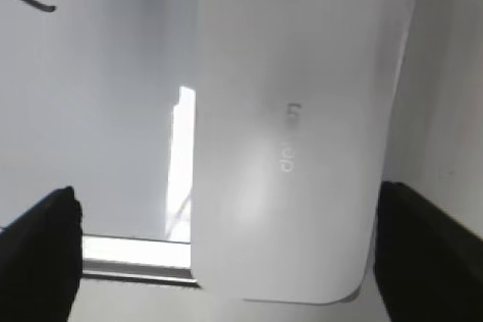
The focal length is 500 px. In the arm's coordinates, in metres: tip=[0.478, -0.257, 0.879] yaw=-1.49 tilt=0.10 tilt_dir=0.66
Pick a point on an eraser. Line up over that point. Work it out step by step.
Eraser: pixel (297, 103)
Spot straight below the gripper: (232, 138)
Error right in the picture: about 0.021 m
Error up in the picture: about 0.012 m
Picture right, in the arm's axes = (cos(yaw), sin(yaw)) = (cos(-1.49), sin(-1.49)) = (0.081, -0.997)
Picture up, in the arm's axes = (-sin(yaw), cos(yaw)) = (0.997, 0.081)
Move = error right * picture right + error up * picture up = 0.021 * (0.081, -0.997) + 0.012 * (0.997, 0.081) = (0.014, -0.020) m
New position = tip + move = (0.478, -0.257) + (0.014, -0.020) = (0.492, -0.277) m
Length of the move = sqrt(0.014^2 + (-0.020)^2) = 0.024 m
Lined up before moving (within 0.02 m)? 0.024 >= 0.02, so no
